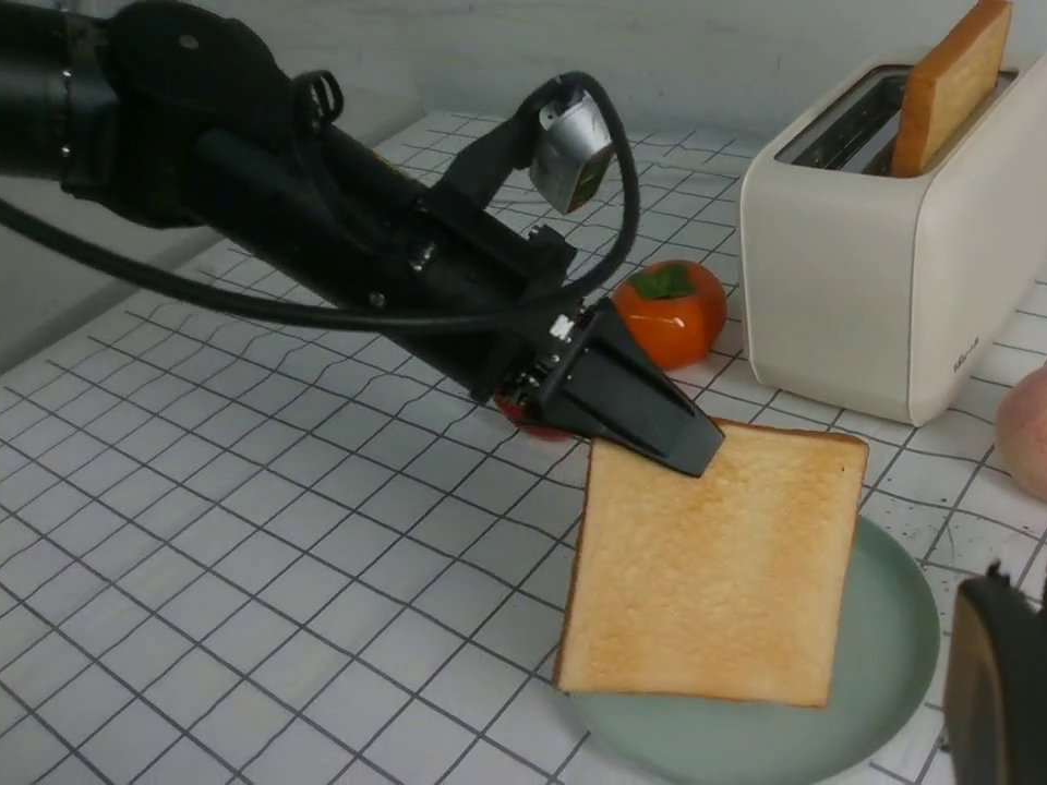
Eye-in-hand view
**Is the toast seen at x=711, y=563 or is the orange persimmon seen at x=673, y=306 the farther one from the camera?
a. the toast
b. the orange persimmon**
b.

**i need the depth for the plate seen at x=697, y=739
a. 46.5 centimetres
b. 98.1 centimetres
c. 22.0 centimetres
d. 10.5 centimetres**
a.

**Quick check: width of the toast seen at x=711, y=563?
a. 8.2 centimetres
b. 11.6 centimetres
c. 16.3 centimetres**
b.

